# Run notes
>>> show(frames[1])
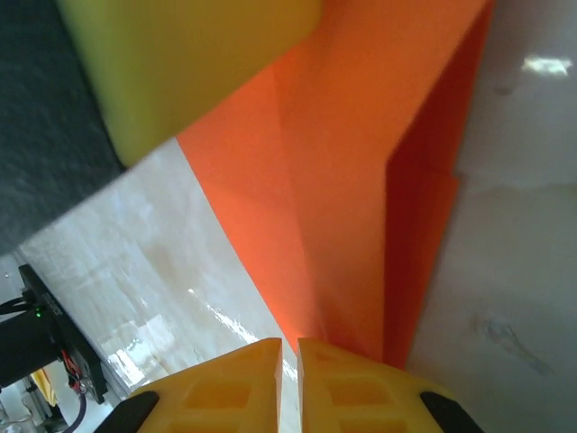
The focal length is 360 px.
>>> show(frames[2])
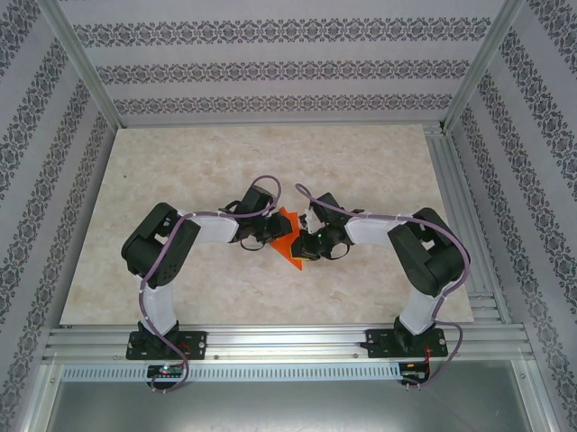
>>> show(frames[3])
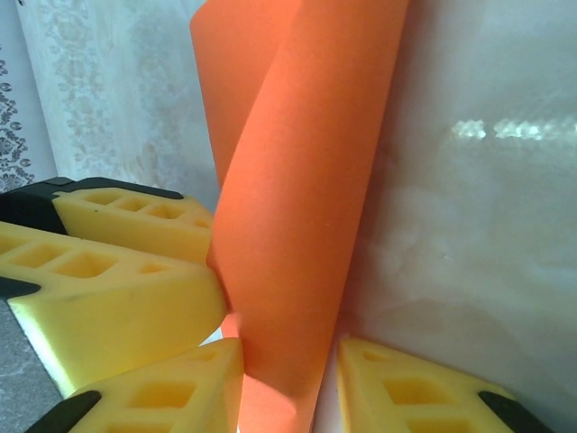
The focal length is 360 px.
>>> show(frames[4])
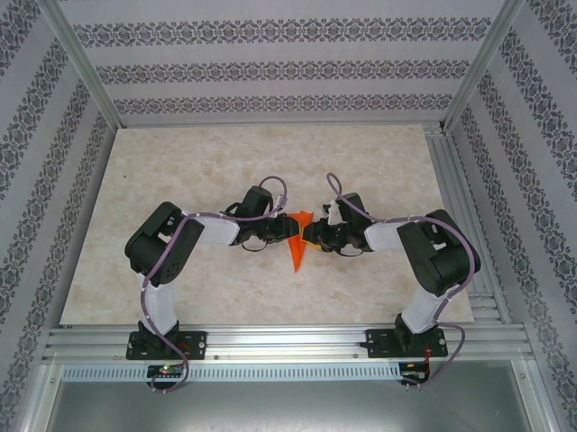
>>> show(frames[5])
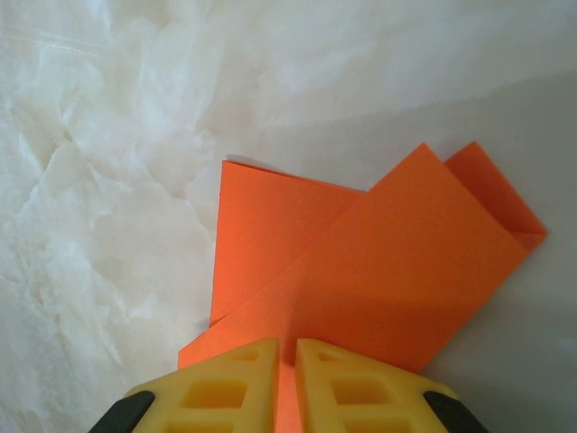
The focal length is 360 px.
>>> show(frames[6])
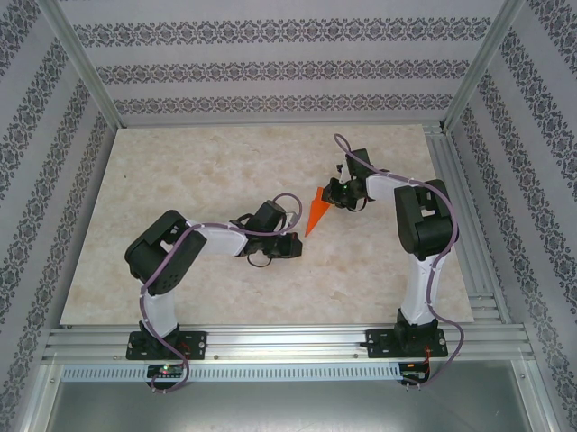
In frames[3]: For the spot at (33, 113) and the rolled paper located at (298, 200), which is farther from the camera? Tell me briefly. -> The spot at (33, 113) lies farther out.
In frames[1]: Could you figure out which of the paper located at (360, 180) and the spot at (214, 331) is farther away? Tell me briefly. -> the spot at (214, 331)
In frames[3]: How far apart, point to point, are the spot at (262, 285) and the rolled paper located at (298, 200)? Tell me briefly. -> About 2.5 cm.
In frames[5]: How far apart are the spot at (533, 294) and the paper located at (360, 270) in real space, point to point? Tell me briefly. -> roughly 3.1 cm
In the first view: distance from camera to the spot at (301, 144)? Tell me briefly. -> Approximately 7.8 cm.
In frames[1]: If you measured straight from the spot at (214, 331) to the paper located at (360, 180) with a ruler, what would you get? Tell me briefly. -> Estimated: 10.0 cm.
